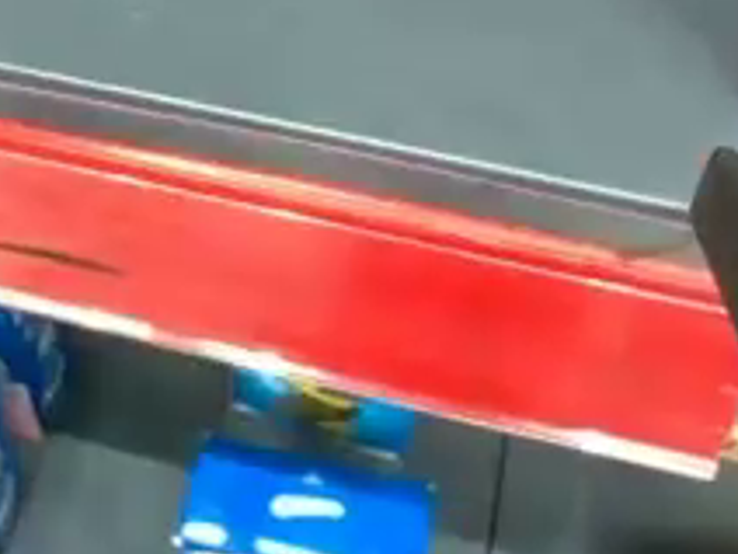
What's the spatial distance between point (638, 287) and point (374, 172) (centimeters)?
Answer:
5.0 cm
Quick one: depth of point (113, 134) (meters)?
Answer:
0.208 m
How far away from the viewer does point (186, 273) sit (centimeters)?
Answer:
22.2 cm
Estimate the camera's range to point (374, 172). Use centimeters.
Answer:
20.6 cm
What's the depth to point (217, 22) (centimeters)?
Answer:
21.9 cm
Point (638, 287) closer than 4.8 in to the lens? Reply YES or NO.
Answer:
NO
